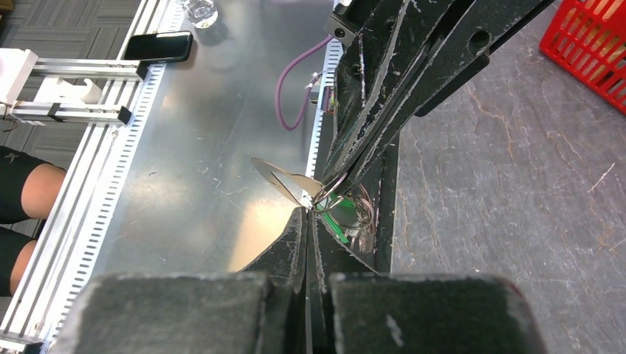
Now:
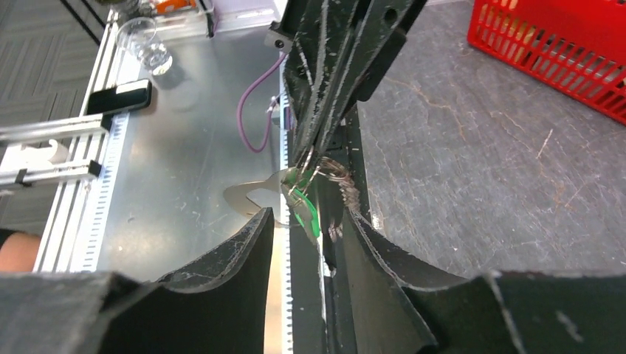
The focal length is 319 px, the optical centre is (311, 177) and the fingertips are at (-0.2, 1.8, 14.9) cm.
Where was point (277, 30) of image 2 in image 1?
[340, 16]
